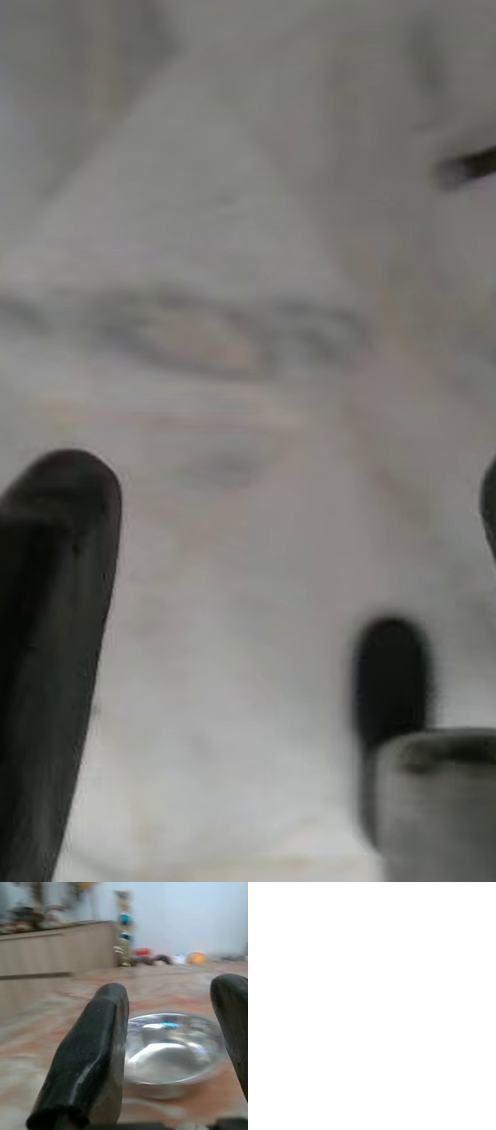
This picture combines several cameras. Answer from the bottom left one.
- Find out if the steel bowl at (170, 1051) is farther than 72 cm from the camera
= no
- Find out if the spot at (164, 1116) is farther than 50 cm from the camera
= no
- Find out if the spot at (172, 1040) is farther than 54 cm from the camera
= no
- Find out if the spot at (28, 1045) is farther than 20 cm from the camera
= yes
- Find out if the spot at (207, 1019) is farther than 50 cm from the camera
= no
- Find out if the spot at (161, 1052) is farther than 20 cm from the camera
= yes
